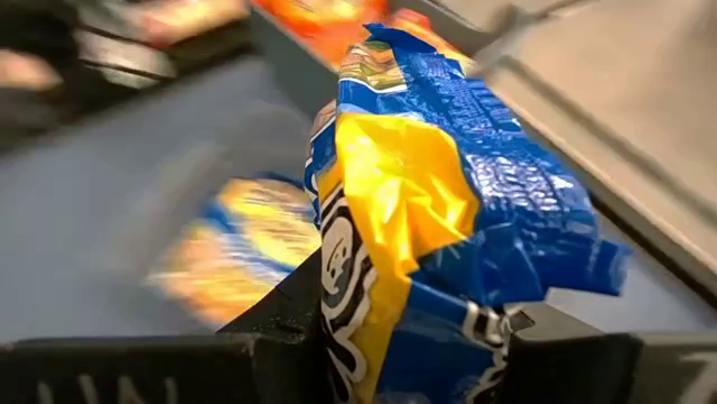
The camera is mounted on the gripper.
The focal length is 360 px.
What's the depth to pixel <102, 364>, in metres?
About 0.035 m.

Find how much deeper pixel <75, 239> is than pixel <175, 218> in this image. Give it in metres.
Pixel <75, 239> is 0.064 m farther back.

Which one's nearer, pixel <688, 306> or pixel <217, 291>?
The closer one is pixel <217, 291>.

i need the depth for pixel <398, 263>
Give it in metres.
Pixel <398, 263> sits about 0.057 m away.

How far off is pixel <604, 202> from whoever took this picture, in metres?
It's 0.338 m away.

Checking: how far is pixel <398, 263> from pixel <217, 291>, in metres?
My estimate is 0.211 m.

